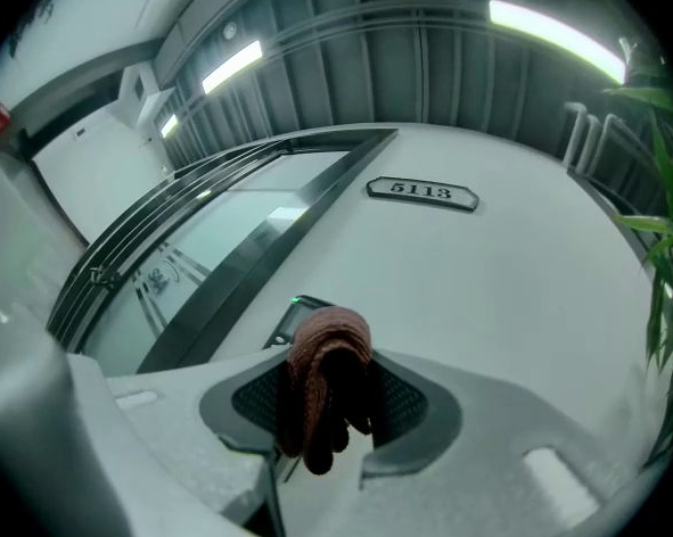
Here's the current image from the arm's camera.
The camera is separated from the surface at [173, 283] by 37.8 cm.
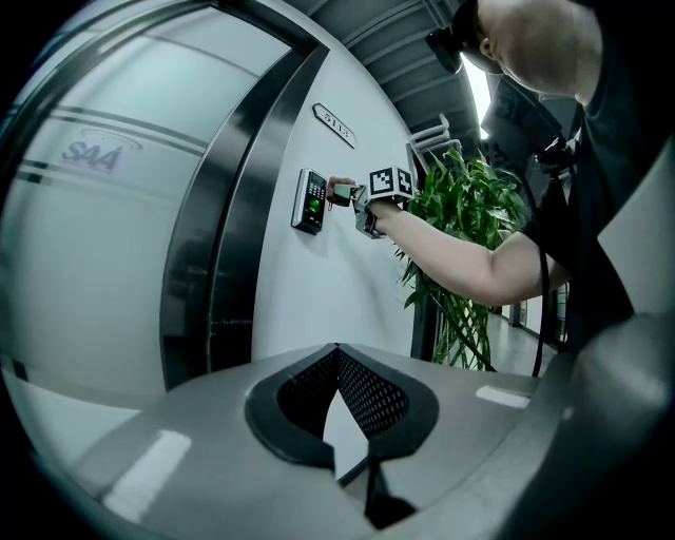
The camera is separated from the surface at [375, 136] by 82.8 cm.
